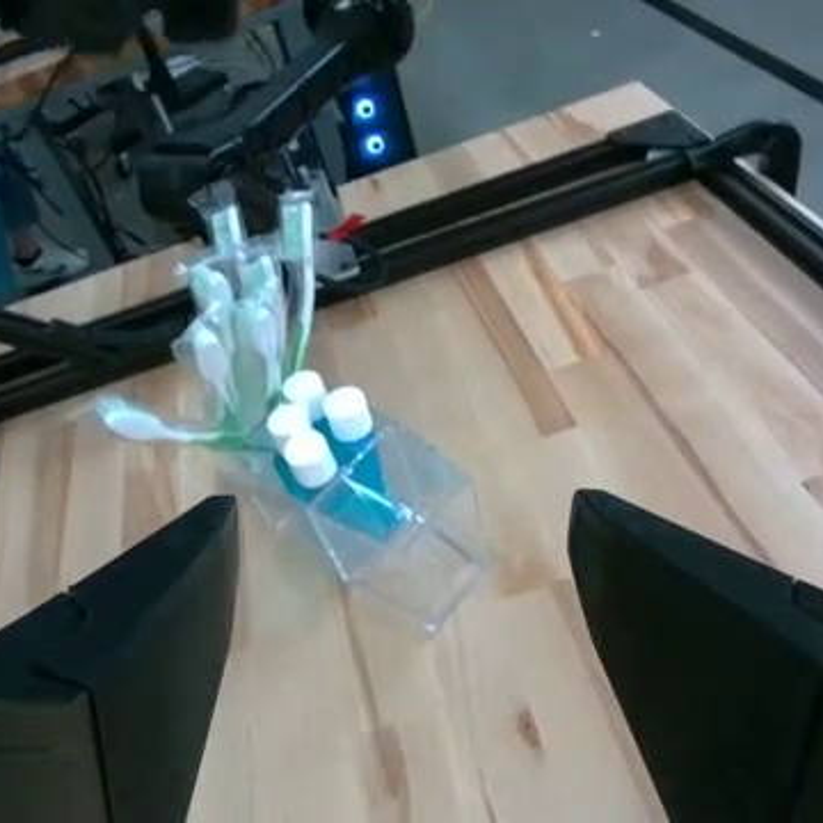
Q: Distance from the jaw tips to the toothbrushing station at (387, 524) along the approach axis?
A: around 28.0 cm
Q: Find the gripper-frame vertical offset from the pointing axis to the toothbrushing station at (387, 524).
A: down by 15.7 cm
